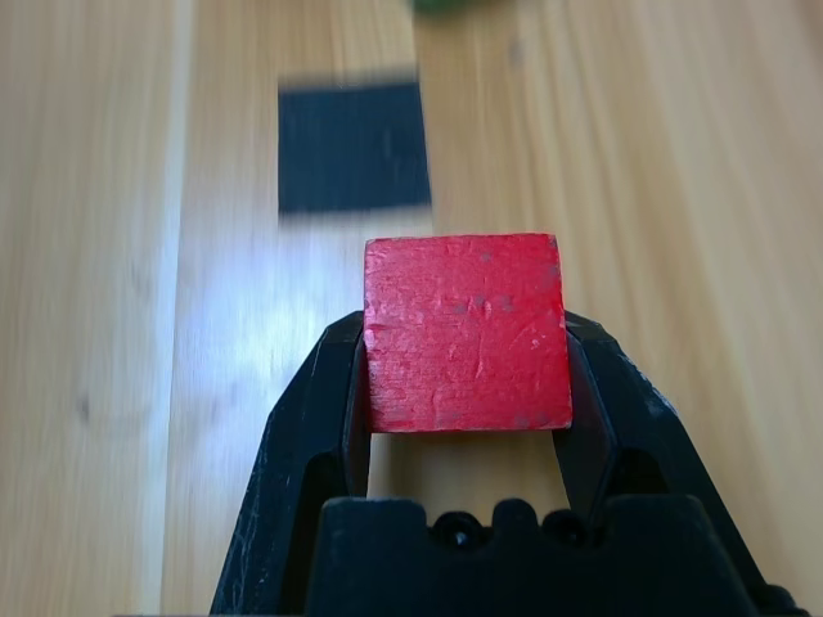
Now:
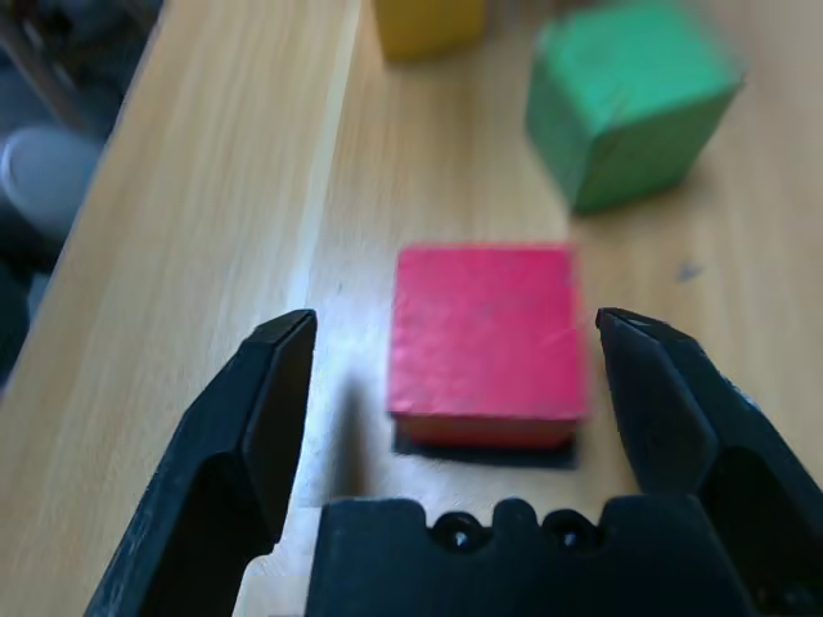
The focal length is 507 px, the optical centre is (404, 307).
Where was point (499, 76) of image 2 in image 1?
out of view
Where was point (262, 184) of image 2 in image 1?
[137, 19]
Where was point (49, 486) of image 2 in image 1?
out of view
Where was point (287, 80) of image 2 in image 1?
out of view
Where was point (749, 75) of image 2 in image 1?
out of view
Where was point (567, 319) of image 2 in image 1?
moved
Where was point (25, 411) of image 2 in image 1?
out of view
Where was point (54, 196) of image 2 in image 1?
out of view
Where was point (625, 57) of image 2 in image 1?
out of view
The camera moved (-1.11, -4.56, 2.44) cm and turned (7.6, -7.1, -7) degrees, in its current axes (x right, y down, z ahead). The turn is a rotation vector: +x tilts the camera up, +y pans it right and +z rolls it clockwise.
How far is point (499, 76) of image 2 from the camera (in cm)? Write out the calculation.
Match in image 1: out of view, so can't triangulate
Depth by eye ≈ 19.7 cm
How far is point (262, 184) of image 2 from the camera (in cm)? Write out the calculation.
Match in image 1: (137, 19)
Lens distortion: small
Without the rotation = (137, 19) rotated by (-7.6, 7.1, 7) degrees = (255, 91)
Parallax in y = 91 − 184 = -93 px
Pixels from centre = 91 − 307 = -216 px
Depth = (focal length × move down − pixels from centre × move ahead) ÷ parallax = (507 × (-4.56) − (-216) × 2.44) ÷ (-93) = (-2311.92 − (-527.04)) ÷ (-93) = -1784.88 ÷ (-93) = 19.2 cm
